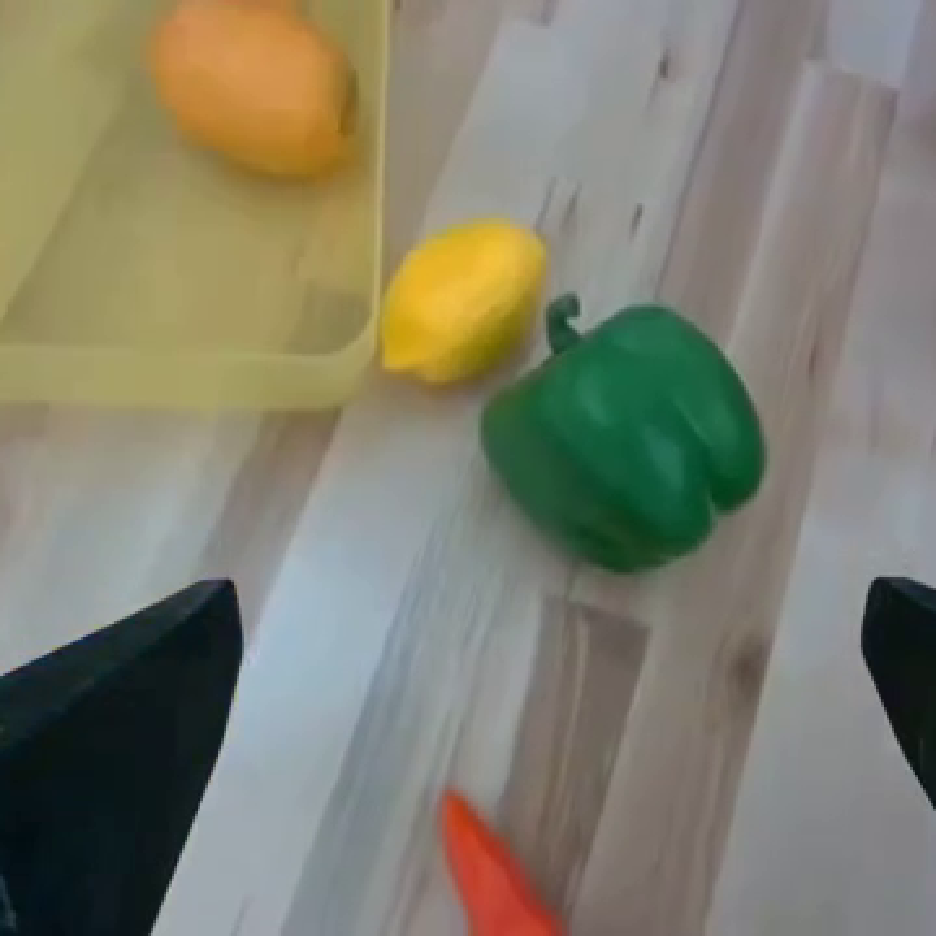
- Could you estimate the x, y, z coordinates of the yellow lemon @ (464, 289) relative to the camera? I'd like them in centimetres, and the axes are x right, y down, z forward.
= (-0.4, -6.2, 28.1)
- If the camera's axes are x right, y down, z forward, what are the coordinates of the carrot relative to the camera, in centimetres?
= (0.4, 12.8, 26.3)
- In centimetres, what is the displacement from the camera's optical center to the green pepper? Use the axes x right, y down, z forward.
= (4.2, -1.3, 24.4)
